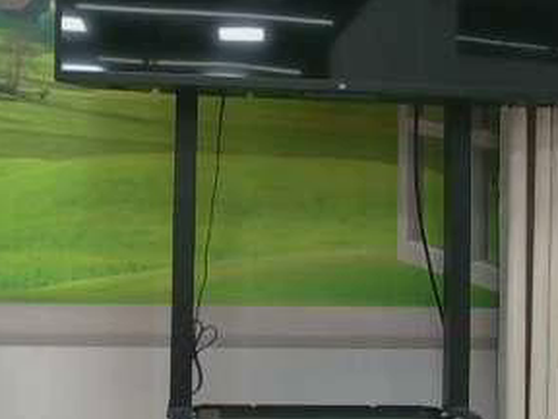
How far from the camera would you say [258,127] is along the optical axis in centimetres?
155.6

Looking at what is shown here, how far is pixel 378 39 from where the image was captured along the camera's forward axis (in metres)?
1.34

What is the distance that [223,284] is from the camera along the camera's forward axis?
4.987ft

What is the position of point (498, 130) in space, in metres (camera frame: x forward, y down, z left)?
(1.575, -0.156, -0.447)

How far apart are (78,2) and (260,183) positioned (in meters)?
0.49

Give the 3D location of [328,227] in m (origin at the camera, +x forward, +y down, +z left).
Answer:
(1.547, 0.040, -0.100)

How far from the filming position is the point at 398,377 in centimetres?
152.7

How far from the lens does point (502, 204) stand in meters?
1.47

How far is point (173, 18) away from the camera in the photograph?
130.0 cm

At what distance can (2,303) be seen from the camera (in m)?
1.48

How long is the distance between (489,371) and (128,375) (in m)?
0.73

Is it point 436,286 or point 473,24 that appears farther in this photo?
point 436,286

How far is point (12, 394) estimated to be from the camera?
4.812 ft

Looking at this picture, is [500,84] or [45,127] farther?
[45,127]

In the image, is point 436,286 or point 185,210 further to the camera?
point 436,286

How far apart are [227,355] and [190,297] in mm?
197

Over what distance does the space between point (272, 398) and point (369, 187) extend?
471 millimetres

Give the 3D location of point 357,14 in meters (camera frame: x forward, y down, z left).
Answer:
(1.336, -0.329, -0.133)

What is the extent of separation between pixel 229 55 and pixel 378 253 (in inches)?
20.14

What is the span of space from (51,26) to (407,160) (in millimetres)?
767

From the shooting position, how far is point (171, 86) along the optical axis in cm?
129.8
